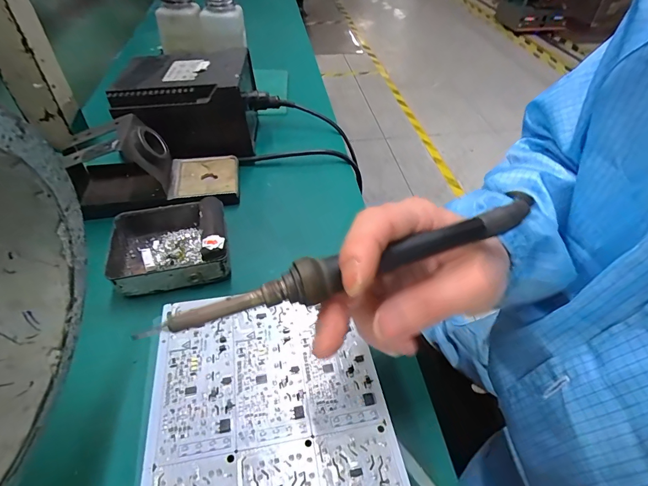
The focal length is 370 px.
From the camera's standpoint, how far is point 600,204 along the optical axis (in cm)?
24.9

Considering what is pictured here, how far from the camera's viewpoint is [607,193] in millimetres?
244

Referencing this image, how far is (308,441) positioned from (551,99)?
327 mm

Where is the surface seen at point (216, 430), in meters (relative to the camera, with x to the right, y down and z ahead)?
(-0.060, 0.105, 0.208)

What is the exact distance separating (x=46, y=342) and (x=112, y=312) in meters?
0.094

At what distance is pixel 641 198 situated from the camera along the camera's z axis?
0.693ft

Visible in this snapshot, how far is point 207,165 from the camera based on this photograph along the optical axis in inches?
16.21

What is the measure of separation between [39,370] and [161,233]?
175mm

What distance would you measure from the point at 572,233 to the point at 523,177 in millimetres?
56

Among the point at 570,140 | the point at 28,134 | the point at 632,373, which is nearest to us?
the point at 28,134

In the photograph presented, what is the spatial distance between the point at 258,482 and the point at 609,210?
0.268m

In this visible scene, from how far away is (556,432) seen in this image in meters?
0.217

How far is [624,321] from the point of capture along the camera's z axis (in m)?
0.190

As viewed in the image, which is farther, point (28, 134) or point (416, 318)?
point (416, 318)

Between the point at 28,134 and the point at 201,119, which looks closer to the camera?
the point at 28,134

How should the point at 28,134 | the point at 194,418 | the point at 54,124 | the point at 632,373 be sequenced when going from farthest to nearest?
1. the point at 54,124
2. the point at 194,418
3. the point at 632,373
4. the point at 28,134

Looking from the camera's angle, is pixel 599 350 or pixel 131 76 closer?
pixel 599 350

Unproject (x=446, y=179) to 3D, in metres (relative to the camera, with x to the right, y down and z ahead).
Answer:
(0.532, -0.275, 1.612)

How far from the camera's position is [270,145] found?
0.462m

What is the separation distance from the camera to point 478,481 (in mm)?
337

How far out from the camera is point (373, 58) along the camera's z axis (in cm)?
264.7

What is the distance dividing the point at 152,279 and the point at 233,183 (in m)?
0.140

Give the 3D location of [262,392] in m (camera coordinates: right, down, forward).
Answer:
(-0.038, 0.090, 0.224)
